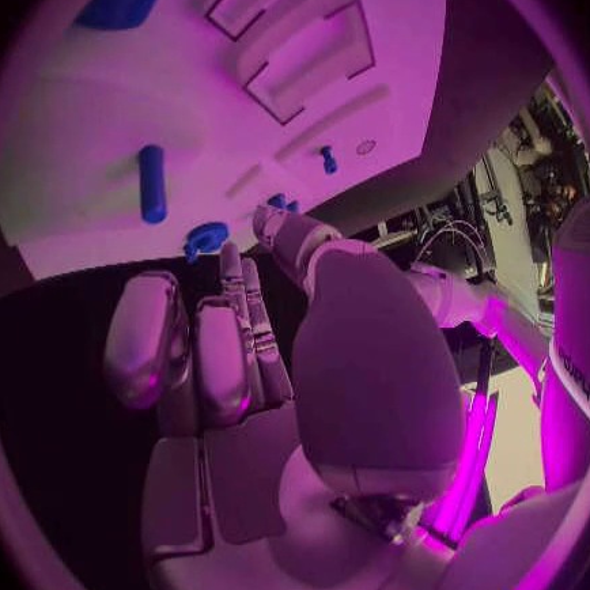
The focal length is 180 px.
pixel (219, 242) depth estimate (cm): 25.2
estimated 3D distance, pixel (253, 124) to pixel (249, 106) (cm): 1.5
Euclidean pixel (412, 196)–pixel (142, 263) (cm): 60.7
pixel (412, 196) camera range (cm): 40.6
